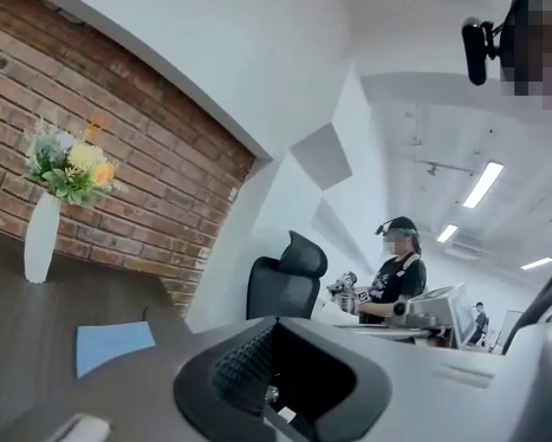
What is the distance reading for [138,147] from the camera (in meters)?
0.50

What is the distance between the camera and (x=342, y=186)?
4.323 feet

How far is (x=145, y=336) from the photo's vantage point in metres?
0.30

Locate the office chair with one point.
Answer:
(287, 275)

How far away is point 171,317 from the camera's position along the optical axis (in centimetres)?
43.0

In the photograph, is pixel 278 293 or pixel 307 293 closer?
pixel 278 293

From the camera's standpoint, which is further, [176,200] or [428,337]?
[176,200]

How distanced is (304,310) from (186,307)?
1.915 feet

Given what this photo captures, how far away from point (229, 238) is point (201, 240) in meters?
0.13

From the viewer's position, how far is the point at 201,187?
0.71 m

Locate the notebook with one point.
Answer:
(112,346)

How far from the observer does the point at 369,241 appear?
8.132ft

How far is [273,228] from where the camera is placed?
806 mm

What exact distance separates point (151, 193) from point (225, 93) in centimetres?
43.5

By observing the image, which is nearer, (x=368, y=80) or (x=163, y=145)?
(x=163, y=145)

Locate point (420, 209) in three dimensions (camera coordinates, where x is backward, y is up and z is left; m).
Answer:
(-3.286, 0.294, -3.139)

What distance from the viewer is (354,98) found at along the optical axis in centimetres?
80.0

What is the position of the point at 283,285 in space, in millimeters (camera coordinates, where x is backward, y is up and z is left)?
(-698, -264, -29)

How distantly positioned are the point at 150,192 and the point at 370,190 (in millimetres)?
2114
